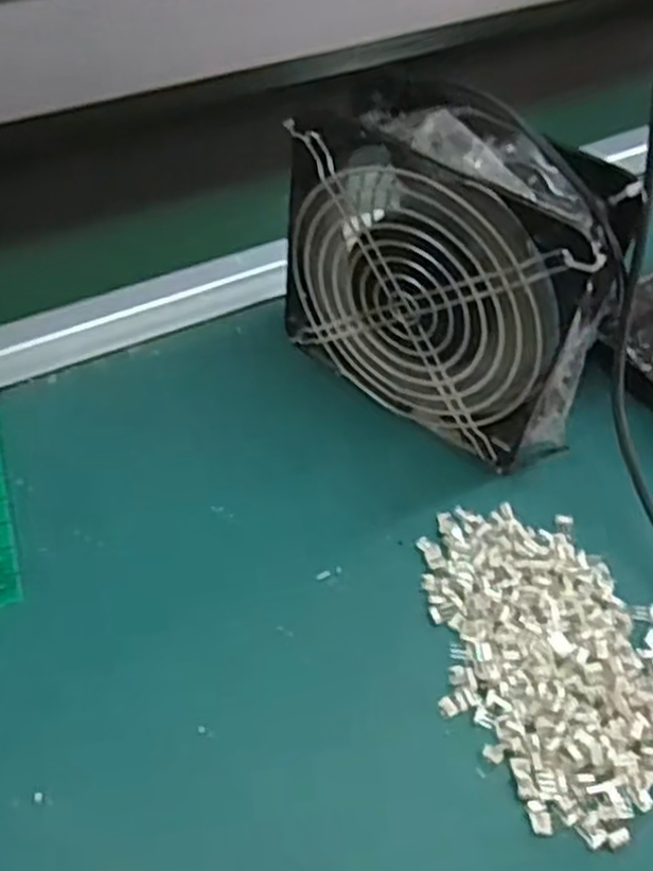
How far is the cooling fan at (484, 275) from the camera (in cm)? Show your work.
Edges: (462, 84), (464, 450)
Physical size: about 17.6 cm
Size in the image = sqrt((464 - 462)^2 + (450 - 84)^2) = 366 px
Focal length: about 800 px
Depth = focal length * physical size / size in the image = 800 * 17.6 / 366 = 38.5 cm
